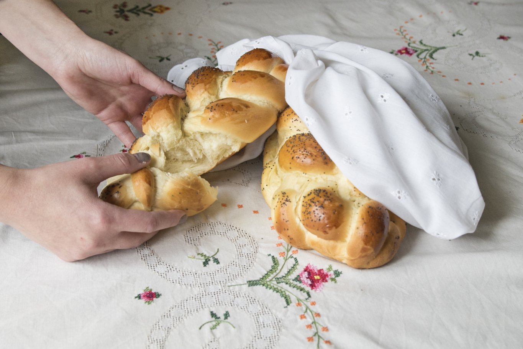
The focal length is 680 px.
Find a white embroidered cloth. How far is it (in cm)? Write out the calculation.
Position in the image: (374, 126)
Opposite edges: (240, 40), (481, 208)
Size in pixels = sqrt((481 - 240)^2 + (208 - 40)^2) = 294 px
True size ≈ 33.0 cm
Distance = focal length * true size / size in pixels = 680 * 33.0 / 294 = 76.3 cm
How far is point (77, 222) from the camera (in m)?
0.718
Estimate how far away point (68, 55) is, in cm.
93.6
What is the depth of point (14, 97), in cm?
98.8
